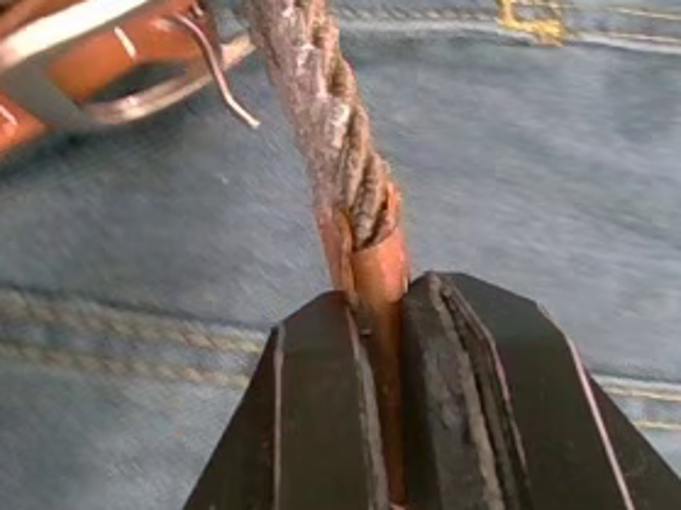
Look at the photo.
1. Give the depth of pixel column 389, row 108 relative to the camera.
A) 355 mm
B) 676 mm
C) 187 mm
C)
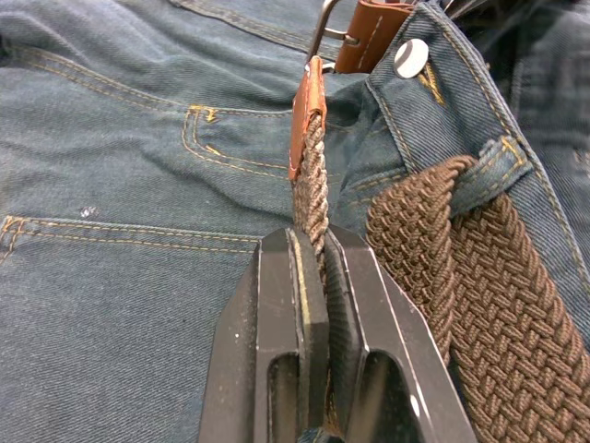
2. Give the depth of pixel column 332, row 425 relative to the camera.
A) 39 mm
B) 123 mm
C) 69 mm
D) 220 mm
C)
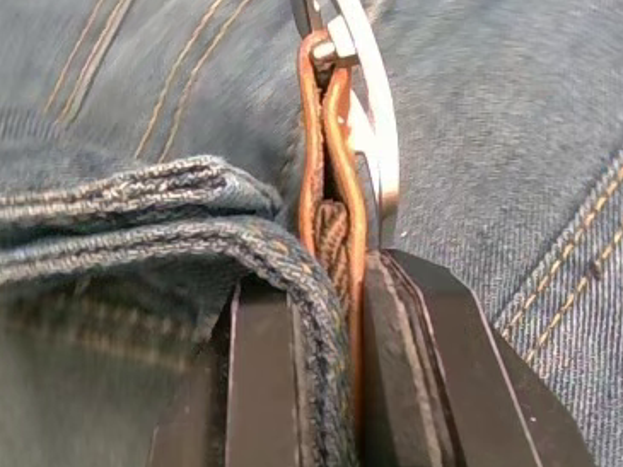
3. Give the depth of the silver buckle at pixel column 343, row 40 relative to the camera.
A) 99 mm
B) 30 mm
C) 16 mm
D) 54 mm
A)
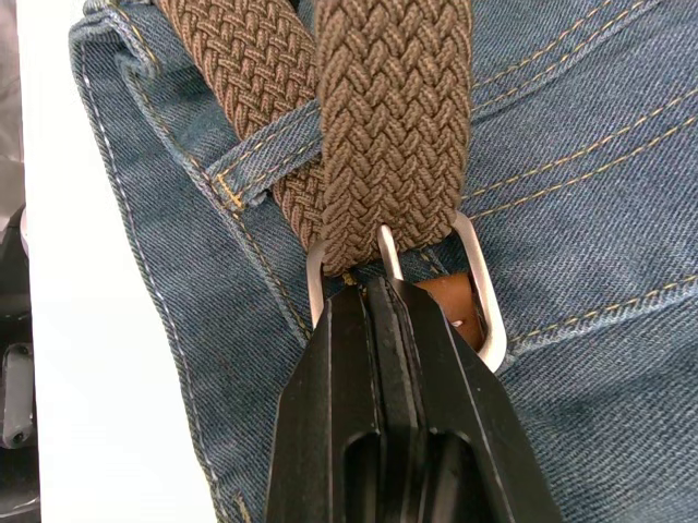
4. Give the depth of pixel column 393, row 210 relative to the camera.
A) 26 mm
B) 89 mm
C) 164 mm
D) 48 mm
B)
